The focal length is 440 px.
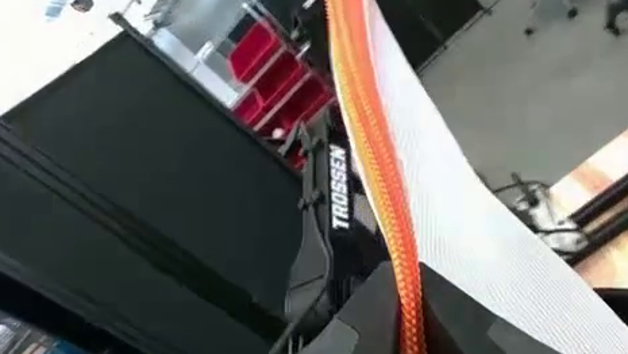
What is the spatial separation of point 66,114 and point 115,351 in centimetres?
68.3

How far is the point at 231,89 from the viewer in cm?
390.4

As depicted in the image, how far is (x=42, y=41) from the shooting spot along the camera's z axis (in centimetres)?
344.0

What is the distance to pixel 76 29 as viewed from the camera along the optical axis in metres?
3.605

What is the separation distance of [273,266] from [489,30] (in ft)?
12.228

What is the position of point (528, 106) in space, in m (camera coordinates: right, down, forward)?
(1.401, -0.465, 2.746)

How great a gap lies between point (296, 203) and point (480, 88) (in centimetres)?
247.1

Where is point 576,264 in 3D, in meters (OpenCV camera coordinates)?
(0.395, 0.131, 0.615)

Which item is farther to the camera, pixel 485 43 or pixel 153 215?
pixel 485 43

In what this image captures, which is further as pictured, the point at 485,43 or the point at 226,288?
the point at 485,43

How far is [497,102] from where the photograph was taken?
3.116 m

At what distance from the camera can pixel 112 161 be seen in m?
1.346

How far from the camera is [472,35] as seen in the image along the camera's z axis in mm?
4492

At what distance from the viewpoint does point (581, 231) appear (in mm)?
622

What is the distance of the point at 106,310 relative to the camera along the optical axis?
3.703 ft

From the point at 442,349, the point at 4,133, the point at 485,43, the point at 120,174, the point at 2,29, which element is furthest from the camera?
the point at 485,43

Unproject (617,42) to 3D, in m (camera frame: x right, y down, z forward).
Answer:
(1.818, -0.810, 2.473)

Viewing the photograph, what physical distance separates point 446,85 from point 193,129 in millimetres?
3131

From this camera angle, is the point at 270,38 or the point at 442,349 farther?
the point at 270,38

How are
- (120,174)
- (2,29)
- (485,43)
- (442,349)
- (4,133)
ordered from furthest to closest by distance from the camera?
(485,43), (2,29), (120,174), (4,133), (442,349)

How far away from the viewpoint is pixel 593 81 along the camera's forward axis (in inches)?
94.12

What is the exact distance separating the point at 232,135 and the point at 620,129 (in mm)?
1797

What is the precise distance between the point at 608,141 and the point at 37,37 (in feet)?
12.434
